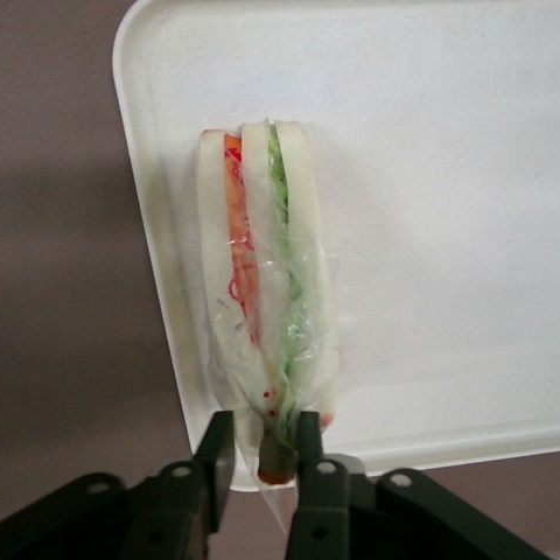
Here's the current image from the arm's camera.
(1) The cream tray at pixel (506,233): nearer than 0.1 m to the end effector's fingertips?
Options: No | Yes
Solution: No
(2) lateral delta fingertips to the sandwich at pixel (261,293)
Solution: Left 0.010 m
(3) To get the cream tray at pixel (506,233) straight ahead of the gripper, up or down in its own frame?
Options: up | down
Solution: up
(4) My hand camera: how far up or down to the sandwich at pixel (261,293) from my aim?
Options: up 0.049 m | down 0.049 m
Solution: up 0.049 m
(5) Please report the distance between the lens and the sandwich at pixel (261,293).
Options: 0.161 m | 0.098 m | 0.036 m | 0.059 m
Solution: 0.161 m
